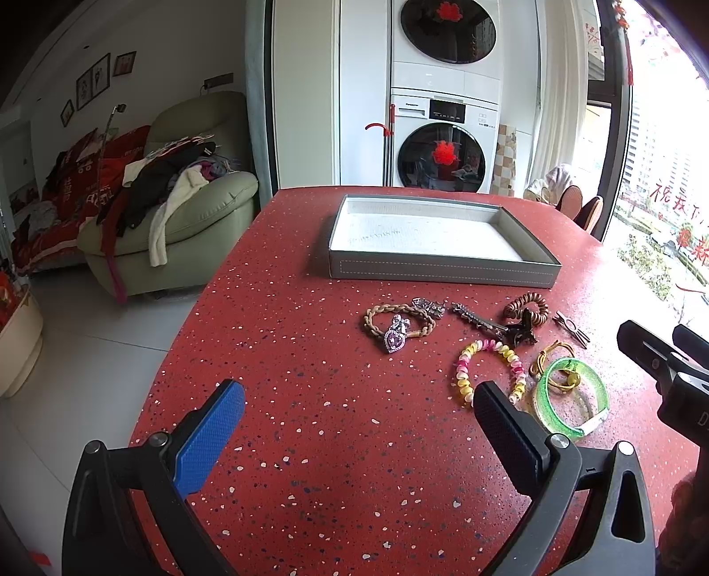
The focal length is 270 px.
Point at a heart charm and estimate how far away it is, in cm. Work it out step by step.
Location: (398, 326)
Edge pixels: (387, 352), (405, 319)
Apparent size = sqrt((405 - 387)^2 + (352 - 319)^2) = 38 px
True size: about 3.2 cm
Depth = focal length * true size / apparent size = 270 * 3.2 / 38 = 22.7 cm
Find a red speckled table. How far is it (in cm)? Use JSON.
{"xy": [310, 443], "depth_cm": 16.1}
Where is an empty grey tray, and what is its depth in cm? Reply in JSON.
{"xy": [442, 268], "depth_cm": 28.8}
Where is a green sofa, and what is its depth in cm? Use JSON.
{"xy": [186, 213], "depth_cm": 85.9}
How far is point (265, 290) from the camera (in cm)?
29.4
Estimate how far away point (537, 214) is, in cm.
54.1
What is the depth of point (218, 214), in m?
0.882
